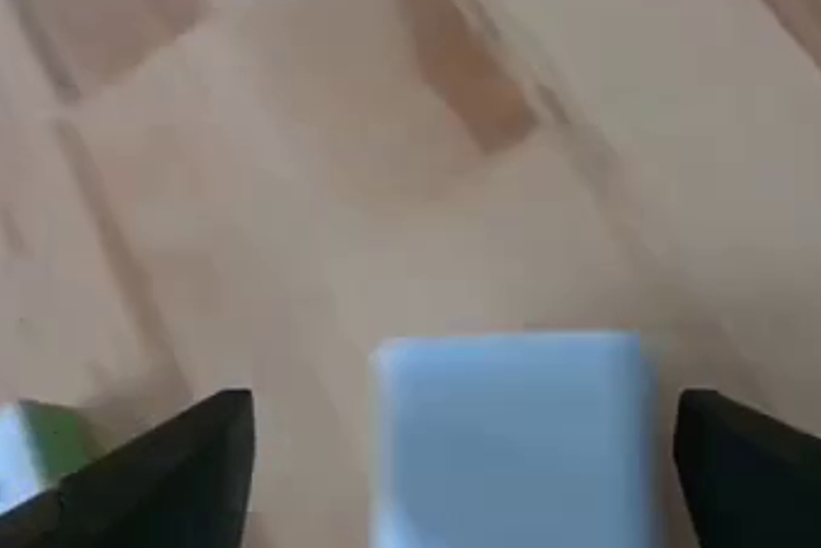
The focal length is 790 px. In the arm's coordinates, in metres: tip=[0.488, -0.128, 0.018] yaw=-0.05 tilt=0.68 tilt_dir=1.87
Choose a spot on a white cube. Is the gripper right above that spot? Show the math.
White cube: at (509, 495)
Going straight down, the gripper lands at: (484, 432)
Offset right in the picture ≈ 0.003 m
Offset up in the picture ≈ -0.009 m
Picture right, in the arm's axes = (cos(yaw), sin(yaw)) = (cos(-0.05), sin(-0.05)) = (0.999, -0.050)
Picture up, in the arm's axes = (-sin(yaw), cos(yaw)) = (0.050, 0.999)
Move = offset right × picture right + offset up × picture up = 0.003 × (0.999, -0.050) + (-0.009) × (0.050, 0.999) = (0.003, -0.009) m
Goal = tip + move = (0.488, -0.128) + (0.003, -0.009) = (0.491, -0.137) m
Distance to move = √(0.003² + (-0.009)²) = 0.009 m
Lined up (within 0.02 m)? 0.009 < 0.02, so yes
